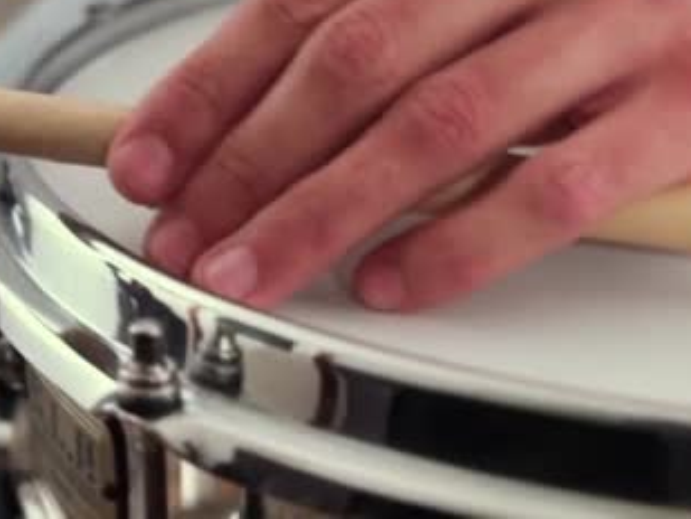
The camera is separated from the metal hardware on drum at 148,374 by 608 millimetres.
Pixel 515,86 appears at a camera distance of 623 millimetres.
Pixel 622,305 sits 625 millimetres from the camera.
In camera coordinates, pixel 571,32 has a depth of 627 millimetres.
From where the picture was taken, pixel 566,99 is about 627 millimetres away.
